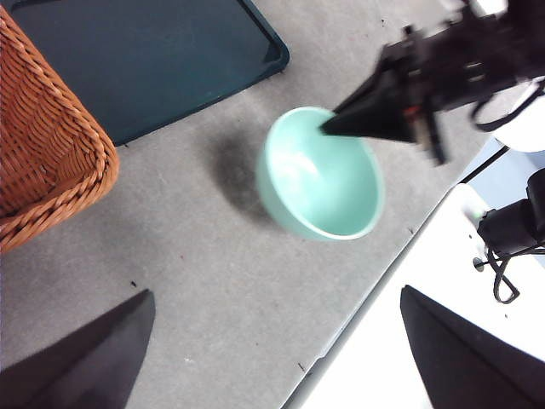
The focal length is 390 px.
Q1. which one closer to camera, the tray seen at column 146, row 60 or point column 487, row 347?
A1. point column 487, row 347

Q2. Distance of point column 438, row 293 from the lens in centimeters?
A2. ~44.4cm

Q3. Find the depth of point column 55, row 89. [centimeters]
A3. ~26.7cm

Q4. Need depth of point column 11, row 342 from the camera. [centimeters]
A4. ~25.3cm

Q5. Pick the nearer of point column 120, row 319 and point column 194, row 170.
A5. point column 120, row 319

Q6. Depth to point column 501, row 101, please. [centimeters]
A6. ~70.7cm

